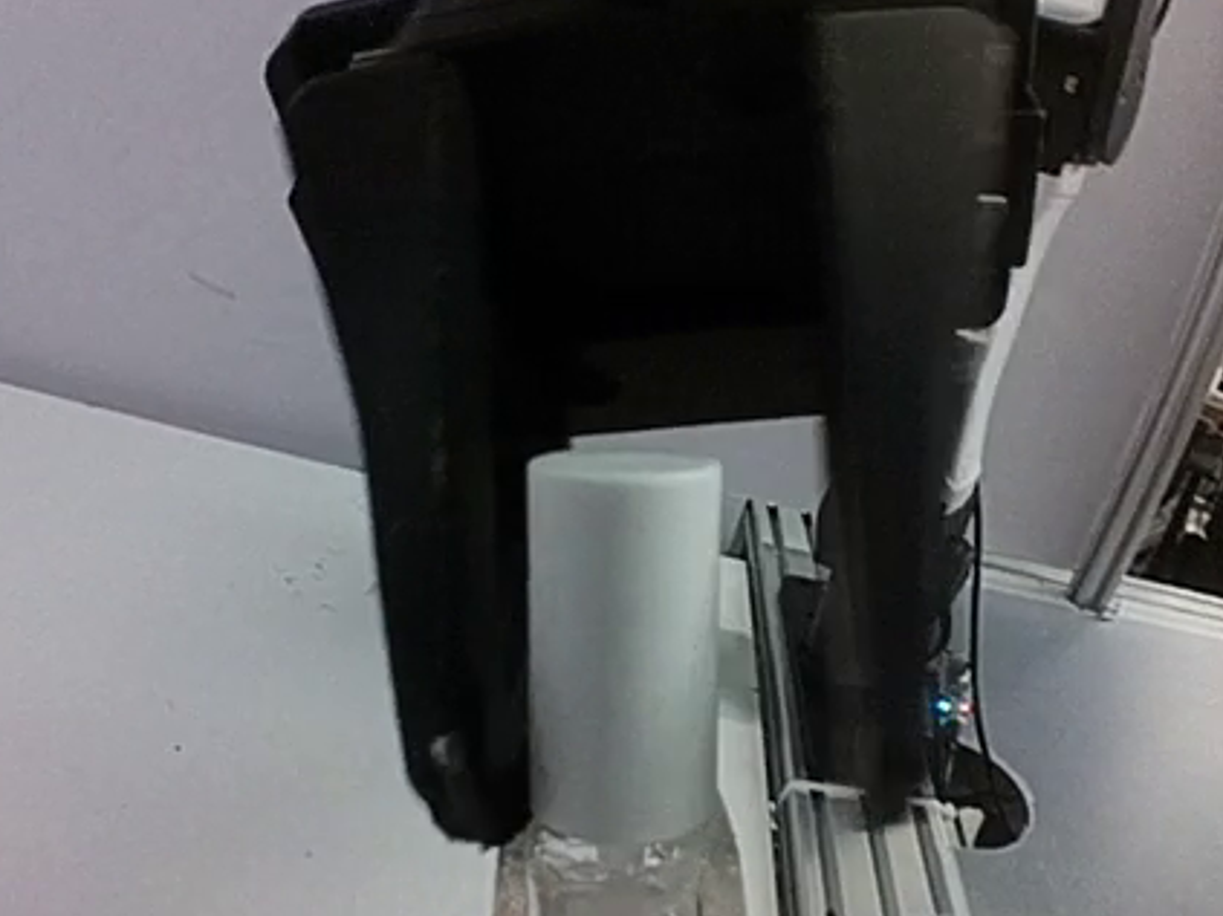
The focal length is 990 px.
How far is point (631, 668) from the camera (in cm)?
7.3
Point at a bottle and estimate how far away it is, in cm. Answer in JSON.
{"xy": [623, 900], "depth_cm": 7.3}
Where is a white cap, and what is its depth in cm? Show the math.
Location: (623, 524)
Edges: (625, 455), (625, 842)
Span in the image = 842 - 455 = 387 px
True span ≈ 3.1 cm
Distance from the camera = focal length · true span / span in the image = 990 · 3.1 / 387 = 7.9 cm
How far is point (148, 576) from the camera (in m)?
0.553
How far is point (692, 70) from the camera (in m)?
0.106
